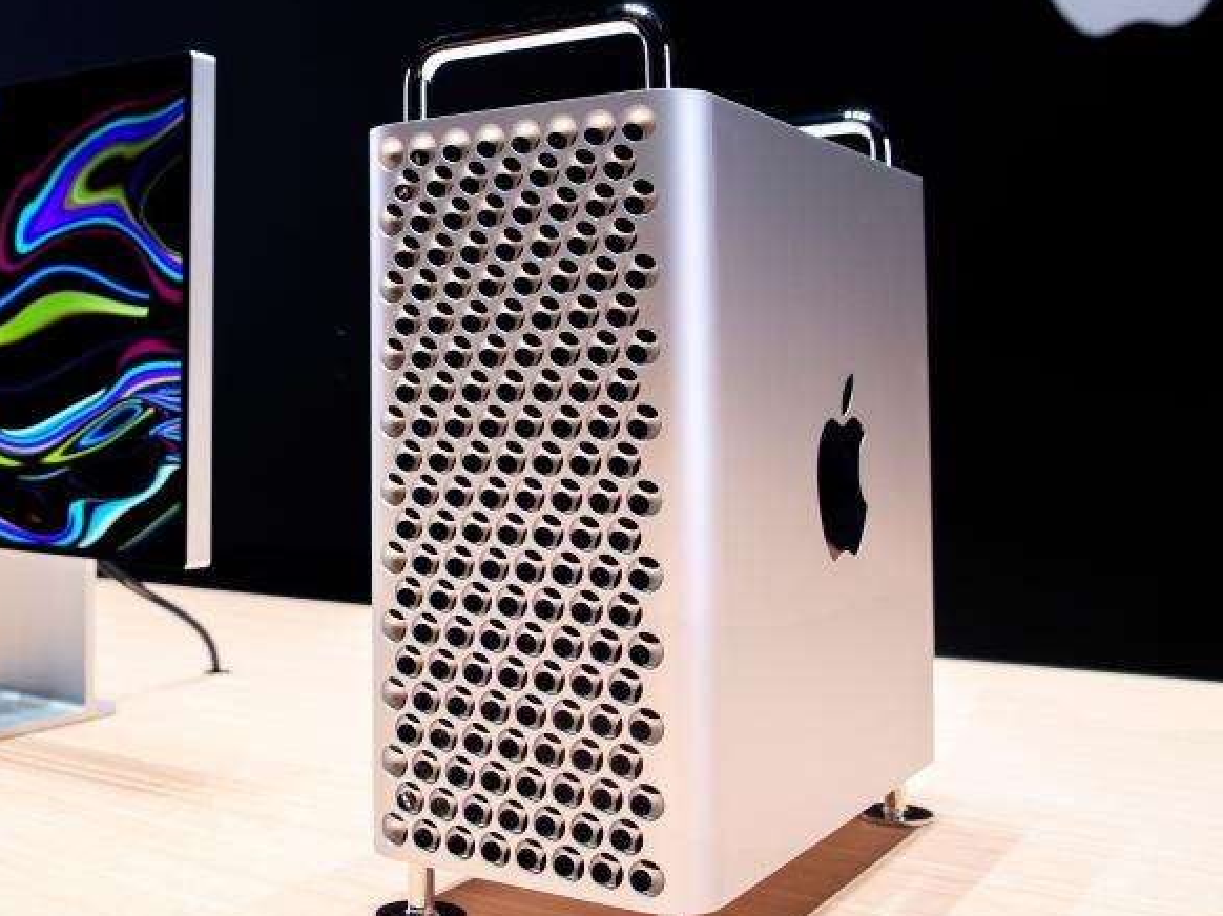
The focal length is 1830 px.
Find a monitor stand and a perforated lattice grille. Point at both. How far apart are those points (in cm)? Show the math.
Monitor stand: pixel (5, 658), depth ≈ 154.1 cm
Perforated lattice grille: pixel (522, 498), depth ≈ 96.1 cm
Offset in the image plane ≈ 41.7 cm
Depth offset = 154.1 - 96.1 = 58.0 cm
Straight-line distance = sqrt(offset in the image plane^2 + depth offset^2) = sqrt(41.7^2 + 58.0^2) = 71.4 cm
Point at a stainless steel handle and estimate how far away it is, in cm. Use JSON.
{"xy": [539, 40], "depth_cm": 101.2}
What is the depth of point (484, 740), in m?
0.969
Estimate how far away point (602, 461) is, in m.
0.934
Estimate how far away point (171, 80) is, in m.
1.348
